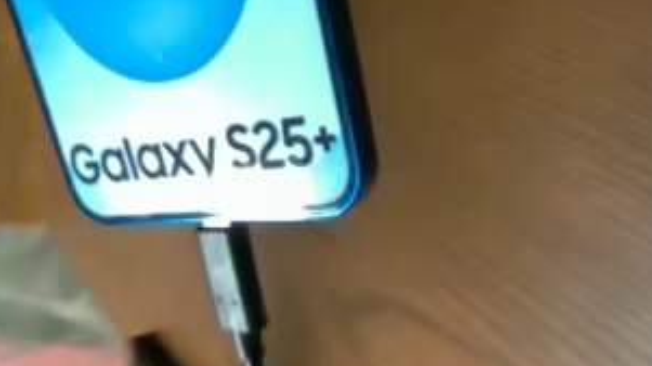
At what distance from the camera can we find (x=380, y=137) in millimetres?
315

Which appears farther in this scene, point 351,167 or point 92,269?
point 92,269

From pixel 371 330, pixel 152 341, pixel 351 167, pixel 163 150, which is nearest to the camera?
pixel 351 167

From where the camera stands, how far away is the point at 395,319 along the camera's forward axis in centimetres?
32.2

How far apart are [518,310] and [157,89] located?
0.170 m

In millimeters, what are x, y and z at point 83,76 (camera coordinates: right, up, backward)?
(-46, 20, -148)

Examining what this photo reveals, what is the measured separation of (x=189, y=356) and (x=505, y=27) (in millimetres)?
382

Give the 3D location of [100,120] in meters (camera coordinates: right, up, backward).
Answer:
(-0.044, 0.012, -0.151)

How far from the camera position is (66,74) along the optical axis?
15.0 centimetres

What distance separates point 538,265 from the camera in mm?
247

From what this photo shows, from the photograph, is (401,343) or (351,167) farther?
(401,343)

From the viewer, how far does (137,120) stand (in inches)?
5.75

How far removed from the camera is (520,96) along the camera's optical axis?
0.246 metres

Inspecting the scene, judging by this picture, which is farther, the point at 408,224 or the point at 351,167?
the point at 408,224

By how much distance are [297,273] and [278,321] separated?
0.142ft

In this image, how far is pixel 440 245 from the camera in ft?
0.950

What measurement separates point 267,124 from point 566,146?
13.6cm

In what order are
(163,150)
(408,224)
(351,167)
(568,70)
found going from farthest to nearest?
(408,224)
(568,70)
(163,150)
(351,167)

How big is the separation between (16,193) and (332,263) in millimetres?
621

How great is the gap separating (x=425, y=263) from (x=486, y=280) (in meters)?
0.036

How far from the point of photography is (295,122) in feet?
0.420

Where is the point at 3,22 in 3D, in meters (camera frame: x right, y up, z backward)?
(-0.323, 0.160, -0.793)

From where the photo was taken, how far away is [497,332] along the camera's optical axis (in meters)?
0.268
